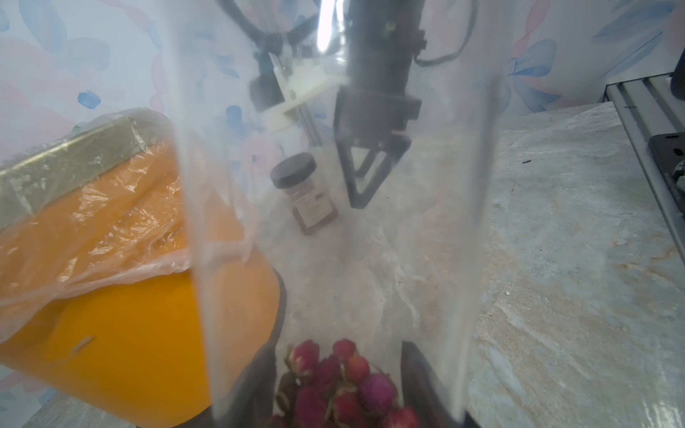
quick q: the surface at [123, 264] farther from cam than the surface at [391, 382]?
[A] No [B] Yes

B

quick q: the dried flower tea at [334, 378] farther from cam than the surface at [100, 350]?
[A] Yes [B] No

B

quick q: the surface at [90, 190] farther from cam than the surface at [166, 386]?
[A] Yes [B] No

B

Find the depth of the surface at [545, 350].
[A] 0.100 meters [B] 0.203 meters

B

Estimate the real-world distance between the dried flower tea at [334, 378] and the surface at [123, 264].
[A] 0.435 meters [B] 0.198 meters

B

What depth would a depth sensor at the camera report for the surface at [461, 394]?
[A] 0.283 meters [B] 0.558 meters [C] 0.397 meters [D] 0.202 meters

D

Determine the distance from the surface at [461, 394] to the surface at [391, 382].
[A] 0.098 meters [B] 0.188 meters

B

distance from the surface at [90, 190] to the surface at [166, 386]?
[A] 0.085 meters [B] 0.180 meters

B

